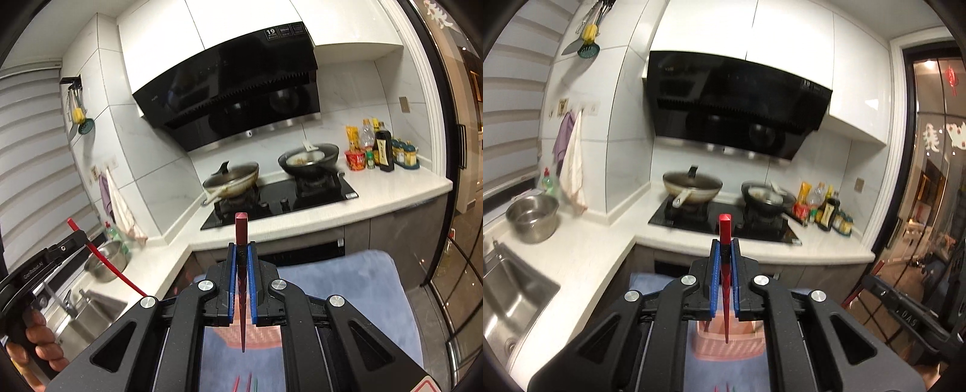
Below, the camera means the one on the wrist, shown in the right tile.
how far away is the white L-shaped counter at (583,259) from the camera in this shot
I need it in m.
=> 0.454 m.
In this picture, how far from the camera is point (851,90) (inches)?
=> 27.6 in.
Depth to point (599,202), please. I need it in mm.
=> 649 mm.
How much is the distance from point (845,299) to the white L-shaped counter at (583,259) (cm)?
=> 148.5 cm.
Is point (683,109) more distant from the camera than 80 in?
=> No.
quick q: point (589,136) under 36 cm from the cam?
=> No.
